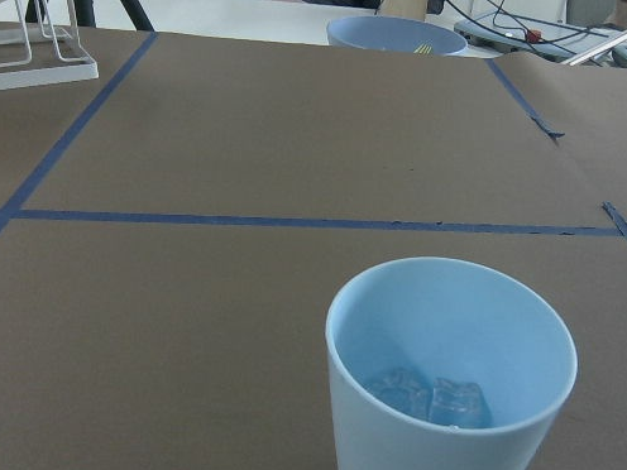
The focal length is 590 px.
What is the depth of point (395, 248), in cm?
36.5
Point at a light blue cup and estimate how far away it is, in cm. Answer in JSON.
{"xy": [450, 319], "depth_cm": 21.7}
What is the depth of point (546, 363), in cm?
19.2
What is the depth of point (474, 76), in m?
0.681
